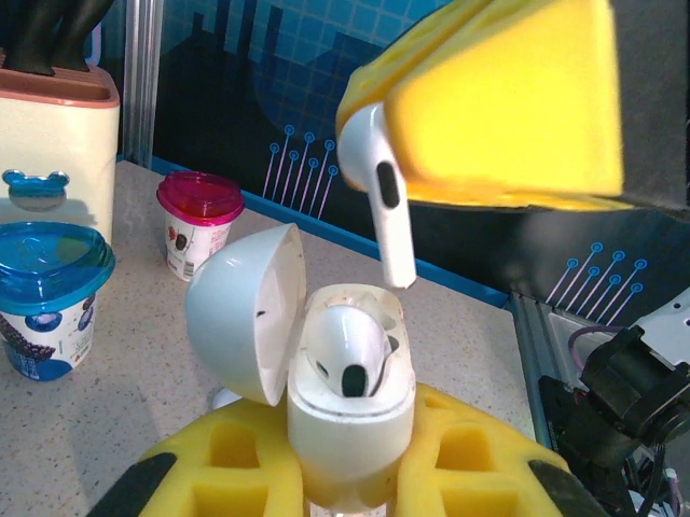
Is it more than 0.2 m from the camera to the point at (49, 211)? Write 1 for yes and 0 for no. 1
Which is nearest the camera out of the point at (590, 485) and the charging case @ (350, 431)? charging case @ (350, 431)
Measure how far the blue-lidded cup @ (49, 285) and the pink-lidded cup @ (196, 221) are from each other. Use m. 0.17
